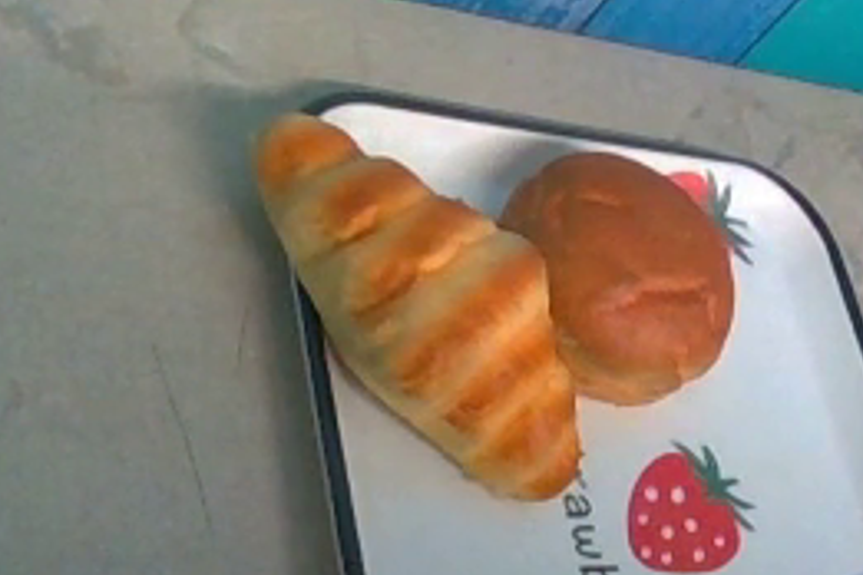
[request] If a gripper meant to grasp the leftmost of the ridged croissant seen at <421, 299> or the round bun seen at <616, 272> in the image slipped onto the other one, which did it end up grasping?
(a) the round bun
(b) the ridged croissant
[reply] a
[request] If this picture were projected onto a screen, which side would the round bun seen at <616, 272> be on for the audience in front: right or left?
(a) left
(b) right
[reply] b
